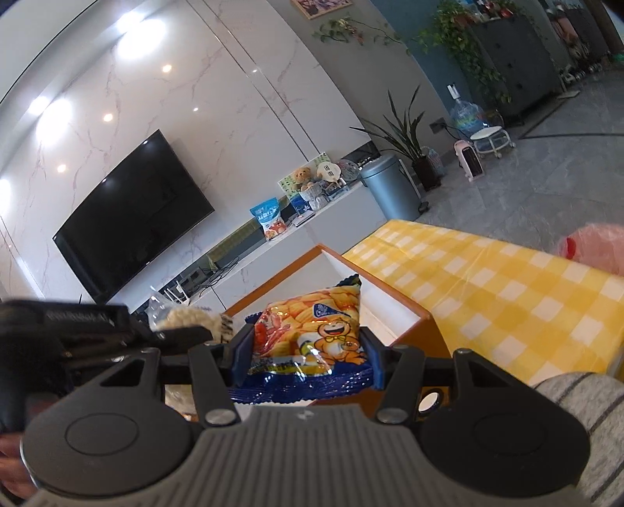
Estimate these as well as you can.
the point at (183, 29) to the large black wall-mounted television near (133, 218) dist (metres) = 1.44
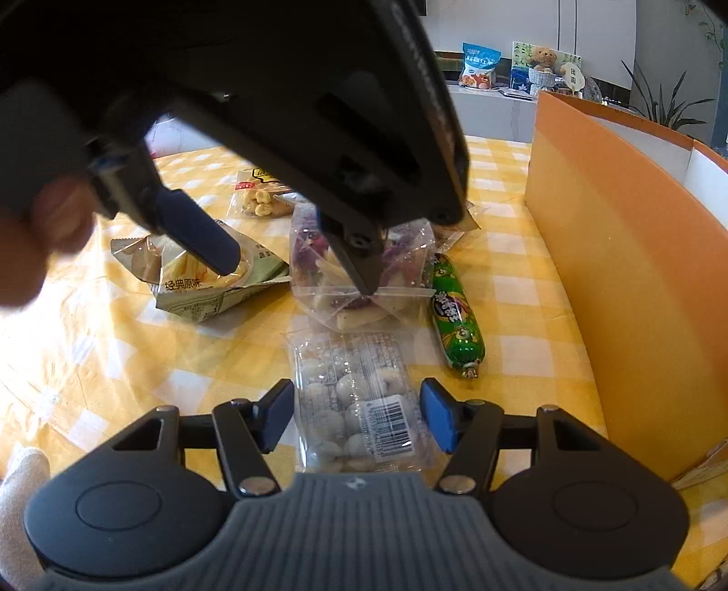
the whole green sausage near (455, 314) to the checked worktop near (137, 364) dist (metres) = 0.20
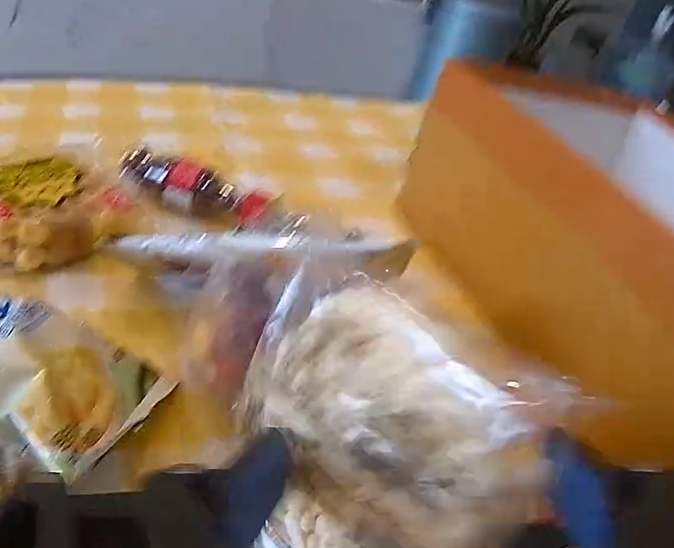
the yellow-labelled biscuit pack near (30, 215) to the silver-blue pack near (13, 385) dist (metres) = 0.14
